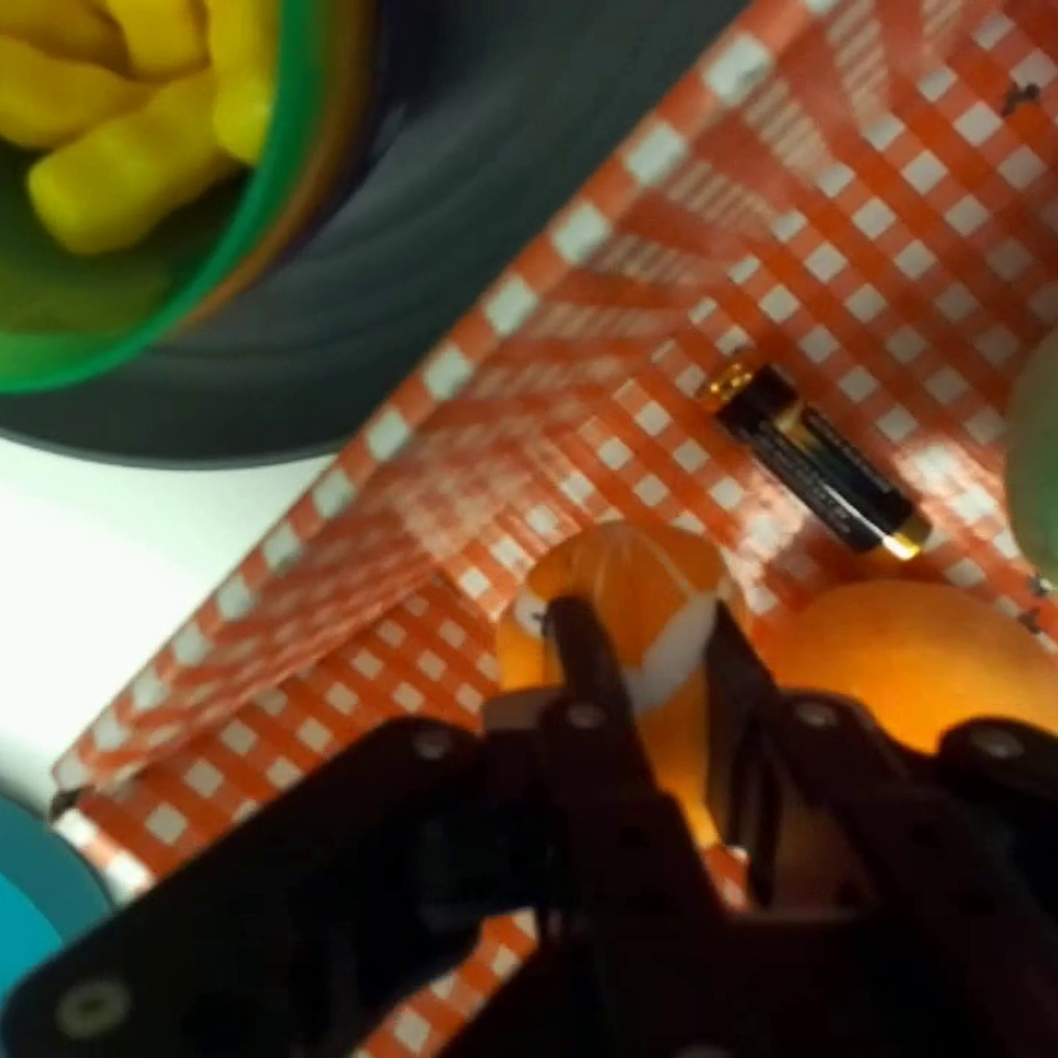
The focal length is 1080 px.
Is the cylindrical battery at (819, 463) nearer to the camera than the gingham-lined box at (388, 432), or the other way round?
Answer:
the gingham-lined box
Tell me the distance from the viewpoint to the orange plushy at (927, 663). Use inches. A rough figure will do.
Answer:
7 in
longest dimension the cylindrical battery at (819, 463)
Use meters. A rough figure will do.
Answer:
0.05 m
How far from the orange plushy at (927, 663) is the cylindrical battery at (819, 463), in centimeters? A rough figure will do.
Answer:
4 cm
